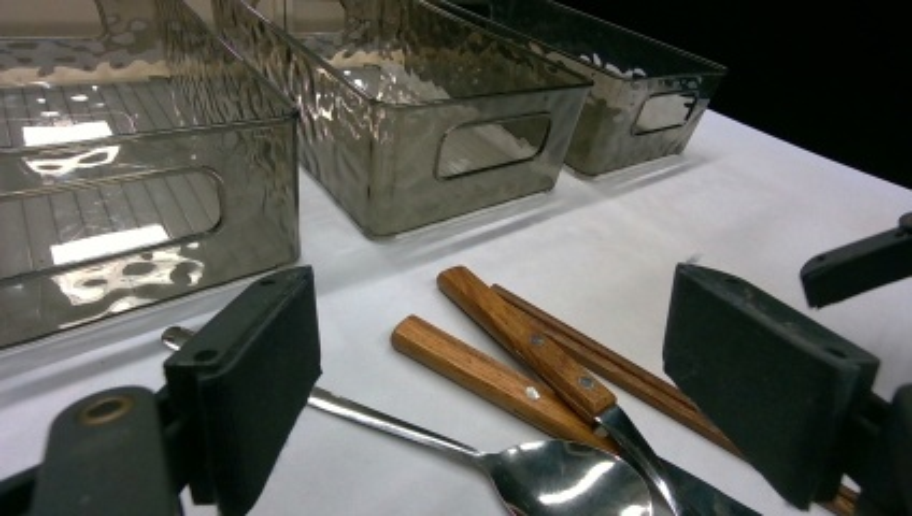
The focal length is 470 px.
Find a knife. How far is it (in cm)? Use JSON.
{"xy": [517, 332], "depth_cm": 19.6}
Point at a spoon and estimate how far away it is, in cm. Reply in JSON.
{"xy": [556, 478], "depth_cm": 15.5}
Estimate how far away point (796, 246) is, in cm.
32.7
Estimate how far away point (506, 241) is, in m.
0.274
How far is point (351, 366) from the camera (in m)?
0.187
